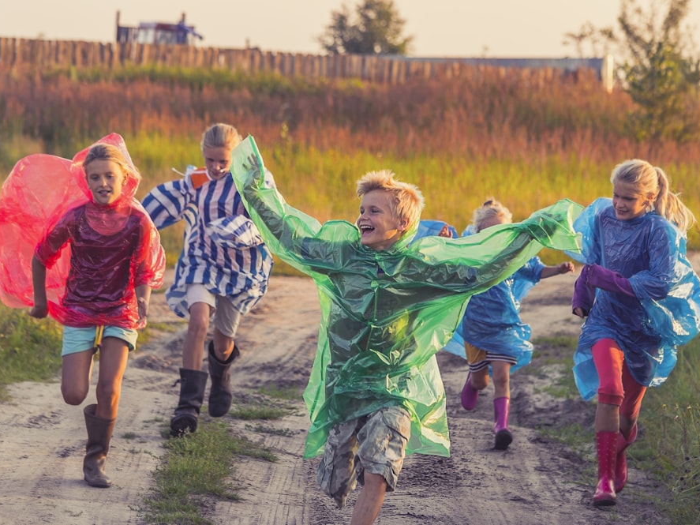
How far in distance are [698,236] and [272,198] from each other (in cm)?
1150

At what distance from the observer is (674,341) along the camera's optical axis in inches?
236

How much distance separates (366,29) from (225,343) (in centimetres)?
4521

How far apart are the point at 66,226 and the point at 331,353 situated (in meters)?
1.71

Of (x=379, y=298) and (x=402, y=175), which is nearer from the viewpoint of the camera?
(x=379, y=298)

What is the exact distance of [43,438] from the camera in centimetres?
643

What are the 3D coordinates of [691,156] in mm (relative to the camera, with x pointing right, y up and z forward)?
(6548, 2026, 20823)

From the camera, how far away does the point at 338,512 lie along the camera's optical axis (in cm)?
559

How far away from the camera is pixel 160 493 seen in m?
5.49

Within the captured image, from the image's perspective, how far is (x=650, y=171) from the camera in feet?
19.2

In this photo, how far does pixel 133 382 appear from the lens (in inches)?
322

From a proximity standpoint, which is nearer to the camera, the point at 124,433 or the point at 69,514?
the point at 69,514

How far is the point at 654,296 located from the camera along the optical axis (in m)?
5.67

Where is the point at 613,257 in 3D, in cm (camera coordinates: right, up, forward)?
(144, 3, 594)

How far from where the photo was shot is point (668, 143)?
2142 centimetres

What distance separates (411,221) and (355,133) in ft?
56.7

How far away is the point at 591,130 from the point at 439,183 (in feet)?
19.0

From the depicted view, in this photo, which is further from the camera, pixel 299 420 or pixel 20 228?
pixel 299 420

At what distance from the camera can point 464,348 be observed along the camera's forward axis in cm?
763

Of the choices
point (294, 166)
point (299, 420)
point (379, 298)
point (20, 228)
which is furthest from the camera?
point (294, 166)

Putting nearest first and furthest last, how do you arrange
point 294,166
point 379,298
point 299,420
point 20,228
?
1. point 379,298
2. point 20,228
3. point 299,420
4. point 294,166

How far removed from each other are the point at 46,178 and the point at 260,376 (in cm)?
323

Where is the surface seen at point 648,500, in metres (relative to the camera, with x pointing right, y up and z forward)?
(1.65, -1.32, 6.02)
